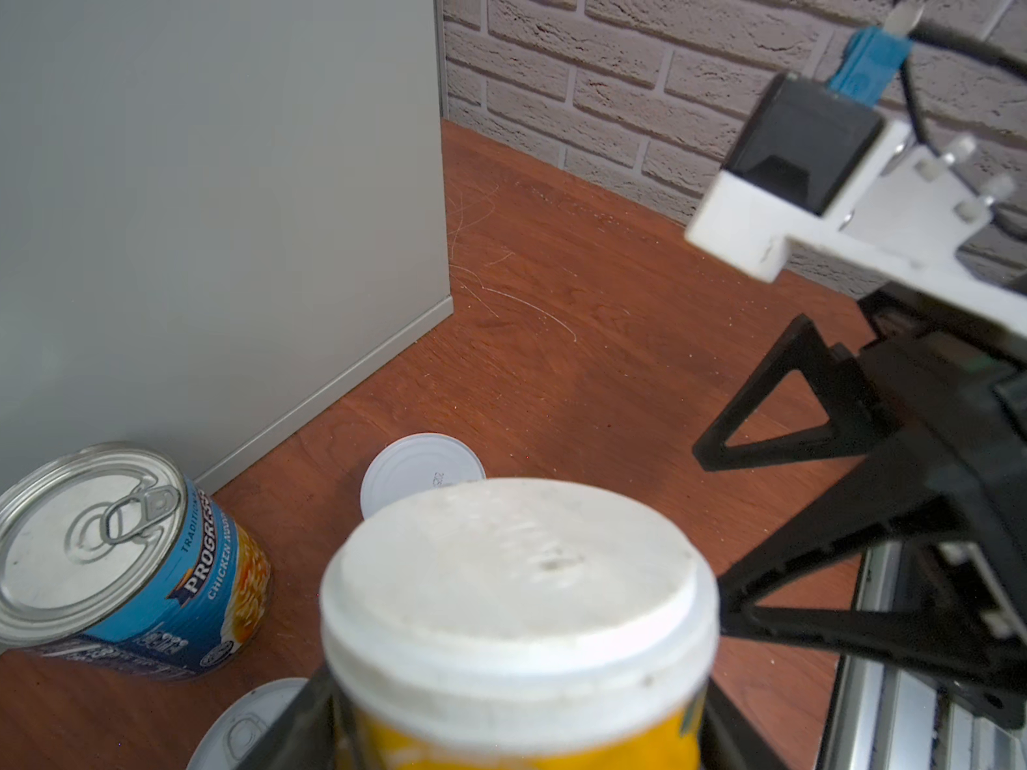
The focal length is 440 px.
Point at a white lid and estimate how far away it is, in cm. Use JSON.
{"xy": [519, 603], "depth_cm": 6.1}
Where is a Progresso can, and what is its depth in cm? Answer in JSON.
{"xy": [107, 571], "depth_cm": 18.7}
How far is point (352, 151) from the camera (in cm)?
26.8
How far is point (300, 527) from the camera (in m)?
0.31
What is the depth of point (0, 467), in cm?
21.0
